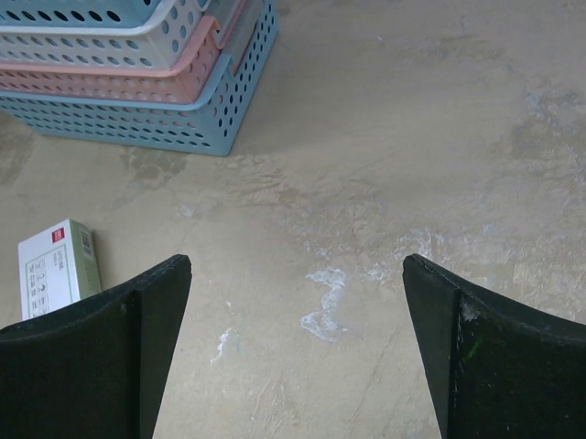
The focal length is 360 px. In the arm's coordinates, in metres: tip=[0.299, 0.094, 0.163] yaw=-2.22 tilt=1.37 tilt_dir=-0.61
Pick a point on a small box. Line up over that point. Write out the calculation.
Small box: pixel (59, 274)
Spot straight below the gripper: (338, 329)
Gap right in the image ≈ -0.234 m
Gap up in the image ≈ 0.048 m
Image right, in the arm's axes = (cos(yaw), sin(yaw)) = (cos(-2.22), sin(-2.22)) = (-0.605, -0.797)
Image up, in the arm's axes = (-sin(yaw), cos(yaw)) = (0.797, -0.605)
Move = gap right × image right + gap up × image up = -0.234 × (-0.605, -0.797) + 0.048 × (0.797, -0.605) = (0.180, 0.157) m
Goal = tip + move = (0.299, 0.094) + (0.180, 0.157) = (0.479, 0.251) m
Distance to move = √(0.180² + 0.157²) = 0.239 m
Lined up already (within 0.02 m)? 0.239 ≥ 0.02, so no
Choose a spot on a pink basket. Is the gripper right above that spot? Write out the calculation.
Pink basket: pixel (179, 84)
Spot straight below the gripper: (338, 329)
Gap right in the image ≈ -0.098 m
Gap up in the image ≈ 0.164 m
Image right, in the arm's axes = (cos(yaw), sin(yaw)) = (cos(-2.22), sin(-2.22)) = (-0.605, -0.797)
Image up, in the arm's axes = (-sin(yaw), cos(yaw)) = (0.797, -0.605)
Move = gap right × image right + gap up × image up = -0.098 × (-0.605, -0.797) + 0.164 × (0.797, -0.605) = (0.190, -0.021) m
Goal = tip + move = (0.299, 0.094) + (0.190, -0.021) = (0.489, 0.073) m
Distance to move = √(0.190² + (-0.021)²) = 0.191 m
Lined up (within 0.02 m)? 0.191 ≥ 0.02, so no
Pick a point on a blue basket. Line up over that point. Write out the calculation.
Blue basket: pixel (202, 127)
Spot straight below the gripper: (338, 329)
Gap right in the image ≈ -0.104 m
Gap up in the image ≈ 0.168 m
Image right, in the arm's axes = (cos(yaw), sin(yaw)) = (cos(-2.22), sin(-2.22)) = (-0.605, -0.797)
Image up, in the arm's axes = (-sin(yaw), cos(yaw)) = (0.797, -0.605)
Move = gap right × image right + gap up × image up = -0.104 × (-0.605, -0.797) + 0.168 × (0.797, -0.605) = (0.197, -0.019) m
Goal = tip + move = (0.299, 0.094) + (0.197, -0.019) = (0.496, 0.075) m
Distance to move = √(0.197² + (-0.019)²) = 0.198 m
Lined up already (within 0.02 m)? 0.198 ≥ 0.02, so no
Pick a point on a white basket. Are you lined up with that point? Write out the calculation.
White basket: pixel (153, 45)
Spot straight below the gripper: (338, 329)
Gap right in the image ≈ -0.097 m
Gap up in the image ≈ 0.161 m
Image right, in the arm's axes = (cos(yaw), sin(yaw)) = (cos(-2.22), sin(-2.22)) = (-0.605, -0.797)
Image up, in the arm's axes = (-sin(yaw), cos(yaw)) = (0.797, -0.605)
Move = gap right × image right + gap up × image up = -0.097 × (-0.605, -0.797) + 0.161 × (0.797, -0.605) = (0.187, -0.020) m
Goal = tip + move = (0.299, 0.094) + (0.187, -0.020) = (0.486, 0.074) m
Distance to move = √(0.187² + (-0.020)²) = 0.188 m
Lined up (within 0.02 m)? 0.188 ≥ 0.02, so no
